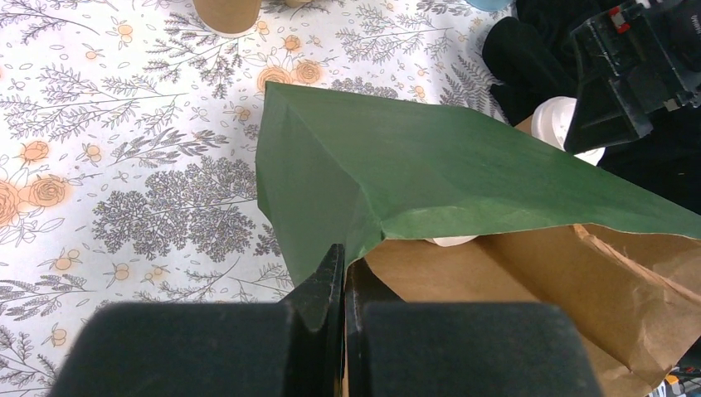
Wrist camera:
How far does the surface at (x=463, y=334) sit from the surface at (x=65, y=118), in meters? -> 0.422 meters.
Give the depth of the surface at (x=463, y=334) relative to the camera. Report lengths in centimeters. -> 3.2 centimeters.
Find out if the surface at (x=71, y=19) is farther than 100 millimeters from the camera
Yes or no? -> Yes.
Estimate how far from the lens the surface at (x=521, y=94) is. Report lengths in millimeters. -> 474 millimeters.
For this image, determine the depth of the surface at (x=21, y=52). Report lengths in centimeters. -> 33.5 centimeters.
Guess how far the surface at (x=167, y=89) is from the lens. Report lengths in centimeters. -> 36.6 centimeters.
